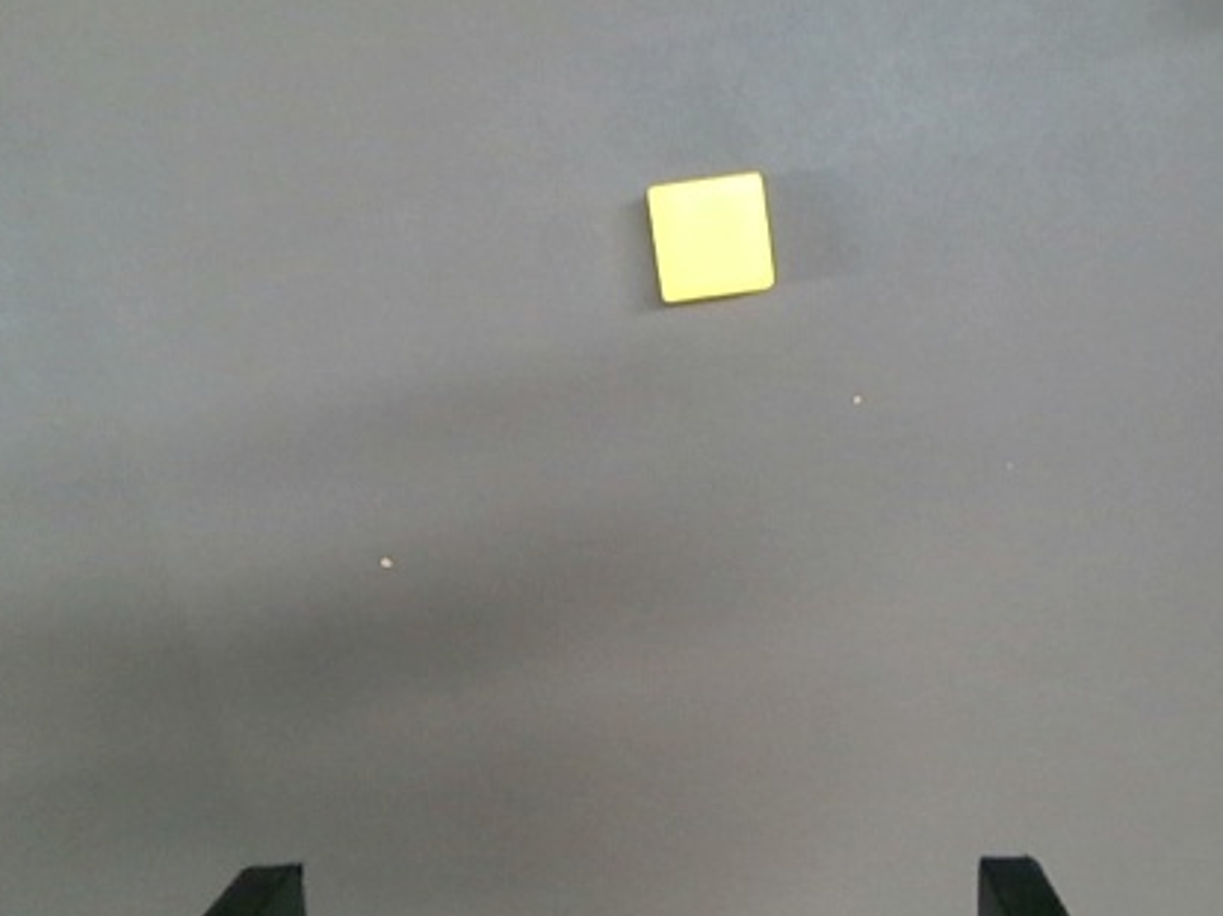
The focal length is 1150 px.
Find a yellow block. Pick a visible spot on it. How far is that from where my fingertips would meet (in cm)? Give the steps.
Where the fingertips would meet: pixel (643, 882), depth ~ 16.4 cm
Yellow block: pixel (707, 223), depth ~ 49.5 cm
Ahead = object depth - fingertip depth = 49.5 - 16.4 = 33.1 cm
Right of the fingertips ~ 0.6 cm
Down from the fingertips ~ -16.5 cm
Total distance = sqrt(ahead**2 + right**2 + down**2) = sqrt(33.1**2 + 0.6**2 + (-16.5)**2) = 37.0 cm
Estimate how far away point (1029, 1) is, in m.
0.51
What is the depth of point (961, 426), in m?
0.56
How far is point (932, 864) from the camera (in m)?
0.60
